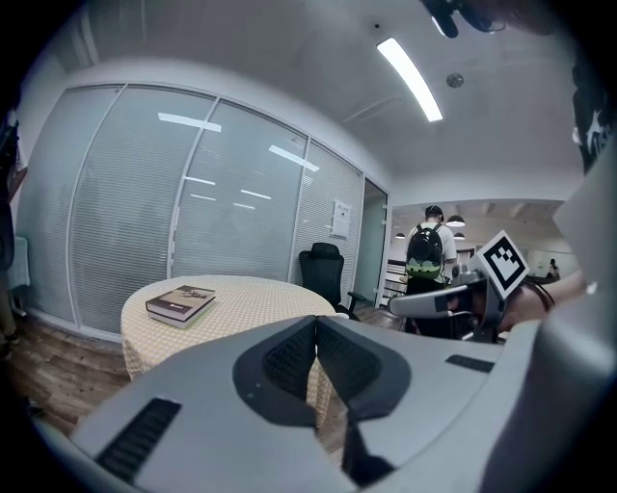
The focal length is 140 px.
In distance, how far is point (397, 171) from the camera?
265.4 centimetres

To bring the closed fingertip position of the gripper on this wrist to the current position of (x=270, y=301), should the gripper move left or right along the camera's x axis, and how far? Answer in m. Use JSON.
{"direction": "left", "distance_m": 0.219}

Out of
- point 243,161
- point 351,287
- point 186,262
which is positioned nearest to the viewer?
point 186,262

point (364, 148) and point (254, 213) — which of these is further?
point (364, 148)

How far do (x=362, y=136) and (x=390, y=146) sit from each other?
870 millimetres

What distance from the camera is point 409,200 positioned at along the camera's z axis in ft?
8.032

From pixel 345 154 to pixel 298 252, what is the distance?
157.2 centimetres

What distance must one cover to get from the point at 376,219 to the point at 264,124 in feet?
7.945

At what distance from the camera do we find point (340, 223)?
6.122 ft

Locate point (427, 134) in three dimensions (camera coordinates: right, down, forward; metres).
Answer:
(2.067, -2.004, 1.785)

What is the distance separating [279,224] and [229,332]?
111.9 cm

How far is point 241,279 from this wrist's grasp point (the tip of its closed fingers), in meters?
1.059

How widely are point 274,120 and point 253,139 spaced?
35.5cm

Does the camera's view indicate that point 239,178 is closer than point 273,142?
Yes

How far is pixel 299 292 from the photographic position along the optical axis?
916 mm

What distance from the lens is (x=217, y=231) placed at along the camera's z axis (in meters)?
1.068

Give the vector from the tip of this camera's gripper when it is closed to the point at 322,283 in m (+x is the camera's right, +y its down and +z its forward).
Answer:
(0.104, 0.340, 1.378)

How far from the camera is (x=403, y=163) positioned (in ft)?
8.324

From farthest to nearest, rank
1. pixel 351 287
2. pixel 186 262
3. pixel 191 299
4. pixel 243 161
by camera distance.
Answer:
pixel 351 287 → pixel 243 161 → pixel 186 262 → pixel 191 299

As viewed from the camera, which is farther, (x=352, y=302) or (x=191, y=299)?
(x=352, y=302)

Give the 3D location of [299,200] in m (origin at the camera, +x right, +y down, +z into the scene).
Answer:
(-0.131, -0.481, 1.491)

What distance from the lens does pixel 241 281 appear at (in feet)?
3.122

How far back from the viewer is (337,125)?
175.3 centimetres

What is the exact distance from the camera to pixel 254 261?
1269 mm

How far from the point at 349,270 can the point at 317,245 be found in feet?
2.639

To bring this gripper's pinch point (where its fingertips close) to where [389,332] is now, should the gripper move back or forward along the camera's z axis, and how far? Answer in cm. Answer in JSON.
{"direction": "back", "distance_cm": 3.8}

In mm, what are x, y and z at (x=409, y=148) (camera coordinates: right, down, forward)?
(2020, -2026, 2342)
